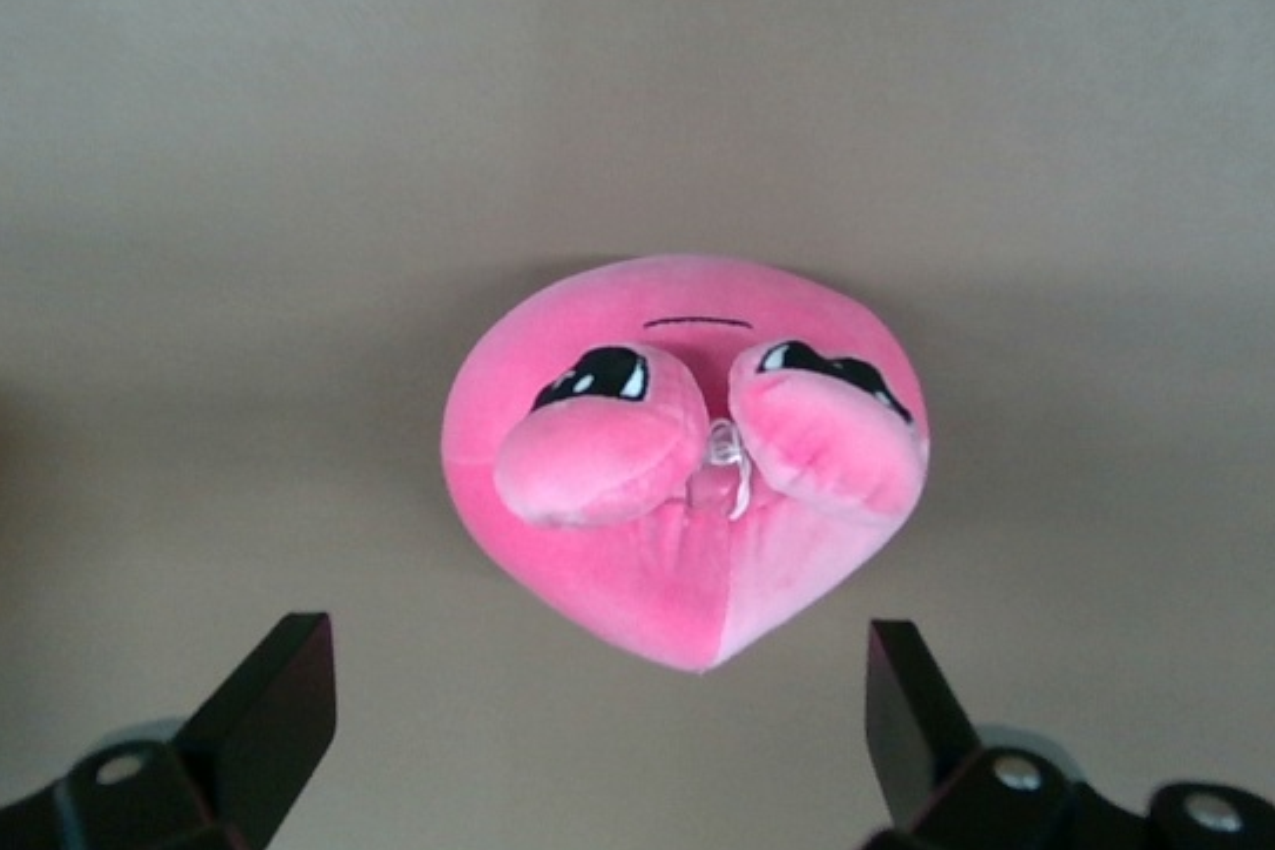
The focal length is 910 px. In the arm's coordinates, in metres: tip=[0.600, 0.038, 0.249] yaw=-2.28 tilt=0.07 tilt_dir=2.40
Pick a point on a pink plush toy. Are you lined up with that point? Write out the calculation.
Pink plush toy: at (665, 426)
Spot straight below the gripper: (623, 517)
Offset right in the image ≈ 0.010 m
Offset up in the image ≈ 0.021 m
Image right, in the arm's axes = (cos(yaw), sin(yaw)) = (cos(-2.28), sin(-2.28)) = (-0.651, -0.759)
Image up, in the arm's axes = (-sin(yaw), cos(yaw)) = (0.759, -0.651)
Move = offset right × image right + offset up × image up = 0.010 × (-0.651, -0.759) + 0.021 × (0.759, -0.651) = (0.009, -0.021) m
Target = tip + move = (0.600, 0.038) + (0.009, -0.021) = (0.609, 0.017) m
Length of the move = √(0.009² + (-0.021)²) = 0.023 m
Lined up (within 0.02 m)? 0.023 ≥ 0.02, so no
